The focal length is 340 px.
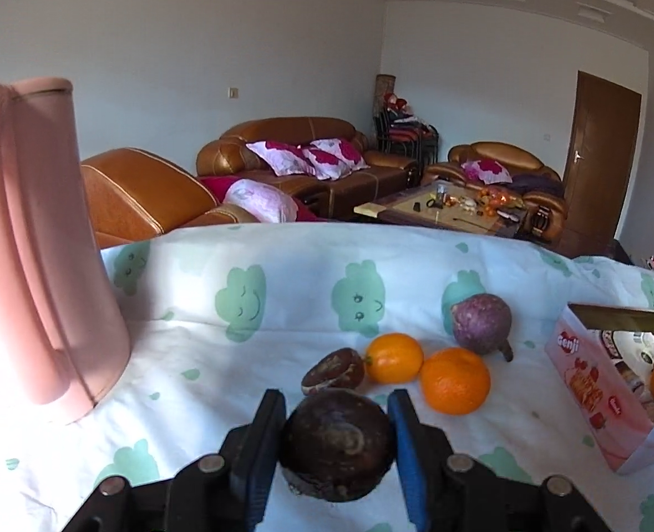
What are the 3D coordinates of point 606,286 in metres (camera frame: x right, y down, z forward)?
(0.303, 0.009, 0.278)

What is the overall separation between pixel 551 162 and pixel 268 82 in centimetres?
335.1

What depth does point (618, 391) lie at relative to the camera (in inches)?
6.06

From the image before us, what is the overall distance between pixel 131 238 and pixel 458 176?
3.12 m

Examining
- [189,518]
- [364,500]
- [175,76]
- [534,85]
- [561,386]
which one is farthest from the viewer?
[534,85]

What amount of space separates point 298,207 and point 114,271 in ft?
3.99

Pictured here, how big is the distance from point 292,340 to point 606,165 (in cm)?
464.7

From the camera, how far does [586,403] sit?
0.608 ft

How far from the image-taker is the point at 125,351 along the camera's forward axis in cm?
22.4

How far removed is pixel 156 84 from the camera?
1909mm

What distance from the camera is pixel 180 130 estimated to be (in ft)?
7.25

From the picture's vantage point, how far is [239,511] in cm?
5.9

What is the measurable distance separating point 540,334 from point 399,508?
0.22 m

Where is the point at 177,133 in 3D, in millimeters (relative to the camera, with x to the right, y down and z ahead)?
(-1085, -1004, 2200)

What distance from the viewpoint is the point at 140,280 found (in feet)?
0.91

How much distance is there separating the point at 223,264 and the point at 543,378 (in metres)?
0.28

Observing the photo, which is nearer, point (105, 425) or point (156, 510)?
point (156, 510)

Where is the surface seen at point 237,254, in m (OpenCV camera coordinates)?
(-0.075, -0.011, 0.279)

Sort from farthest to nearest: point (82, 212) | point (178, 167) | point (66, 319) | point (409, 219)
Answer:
1. point (409, 219)
2. point (178, 167)
3. point (82, 212)
4. point (66, 319)

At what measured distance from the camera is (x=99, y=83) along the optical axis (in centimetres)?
155.0

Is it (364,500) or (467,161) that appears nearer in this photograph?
(364,500)

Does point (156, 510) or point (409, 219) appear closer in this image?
point (156, 510)

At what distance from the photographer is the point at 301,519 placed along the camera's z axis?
12.8 centimetres
